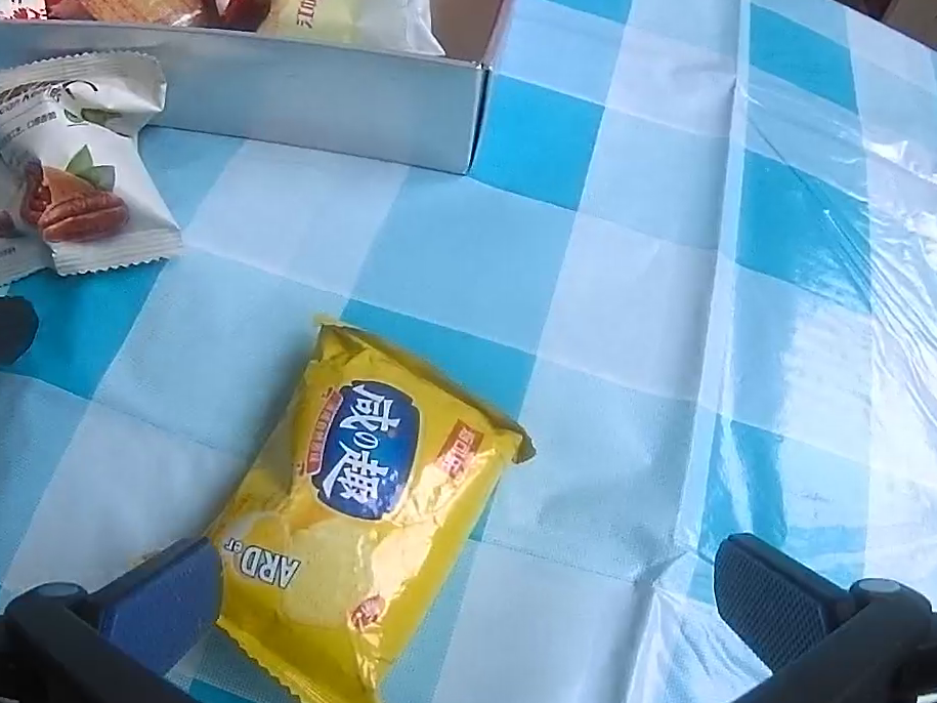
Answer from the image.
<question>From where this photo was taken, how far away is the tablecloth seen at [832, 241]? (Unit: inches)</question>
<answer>Approximately 9.9 in.</answer>
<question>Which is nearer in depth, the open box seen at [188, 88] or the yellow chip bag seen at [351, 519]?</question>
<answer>The yellow chip bag is nearer the lens.</answer>
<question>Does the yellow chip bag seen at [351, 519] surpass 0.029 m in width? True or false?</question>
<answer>true</answer>
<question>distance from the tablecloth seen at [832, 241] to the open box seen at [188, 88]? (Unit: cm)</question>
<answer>Roughly 22.8 cm in a straight line.</answer>
